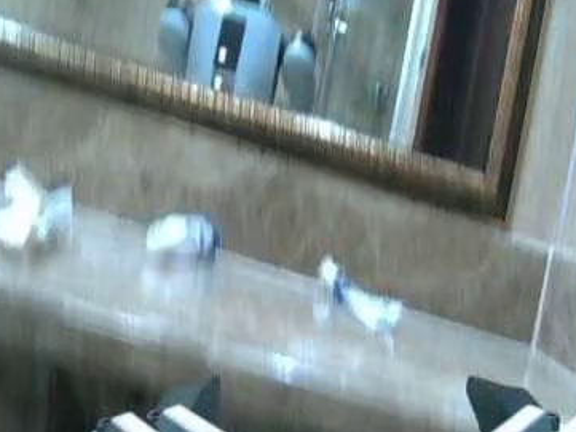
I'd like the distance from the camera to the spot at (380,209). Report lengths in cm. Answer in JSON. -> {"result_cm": 64.0}
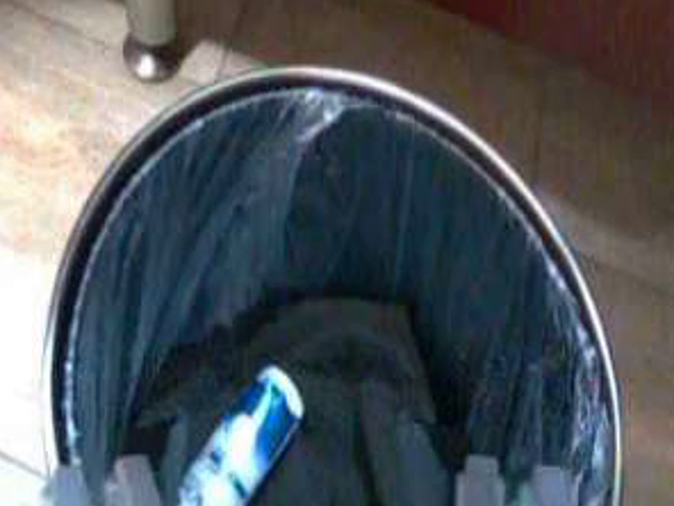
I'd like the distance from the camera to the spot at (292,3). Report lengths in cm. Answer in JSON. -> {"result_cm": 76.9}
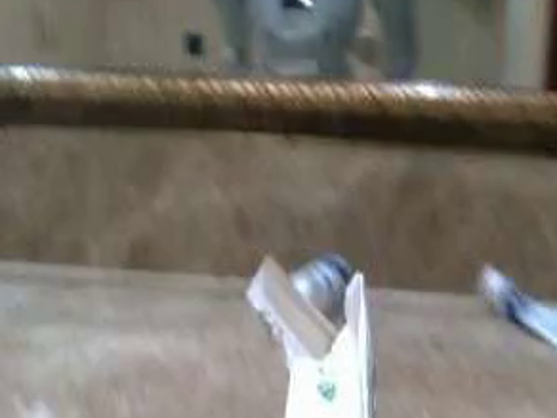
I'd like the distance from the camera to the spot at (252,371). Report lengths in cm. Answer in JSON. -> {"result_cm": 50.7}
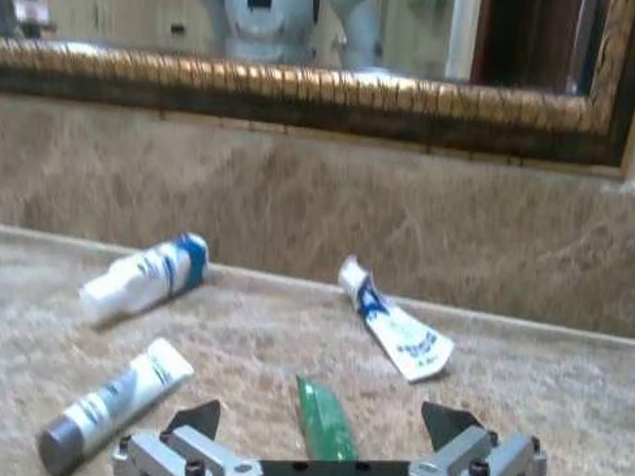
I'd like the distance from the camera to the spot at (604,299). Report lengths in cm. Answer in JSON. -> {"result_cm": 45.4}
